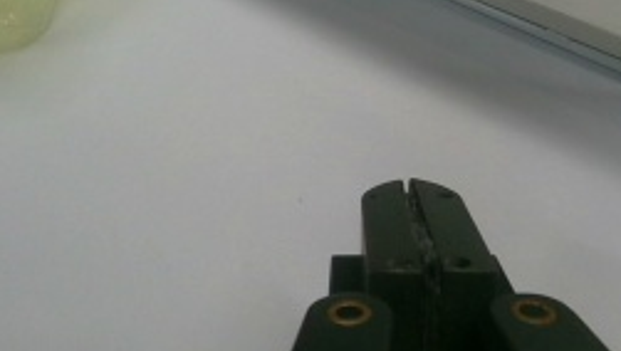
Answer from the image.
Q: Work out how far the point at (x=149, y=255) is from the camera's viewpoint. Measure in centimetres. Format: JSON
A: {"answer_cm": 18.7}
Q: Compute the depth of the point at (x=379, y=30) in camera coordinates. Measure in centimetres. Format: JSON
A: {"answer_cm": 22.4}
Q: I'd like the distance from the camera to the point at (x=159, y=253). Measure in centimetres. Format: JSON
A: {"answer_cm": 18.7}
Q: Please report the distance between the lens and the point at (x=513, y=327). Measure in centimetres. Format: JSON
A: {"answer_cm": 6.6}
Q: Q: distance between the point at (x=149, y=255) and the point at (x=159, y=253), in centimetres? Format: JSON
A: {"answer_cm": 0.4}
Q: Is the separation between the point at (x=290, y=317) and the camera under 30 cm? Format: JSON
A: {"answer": true}
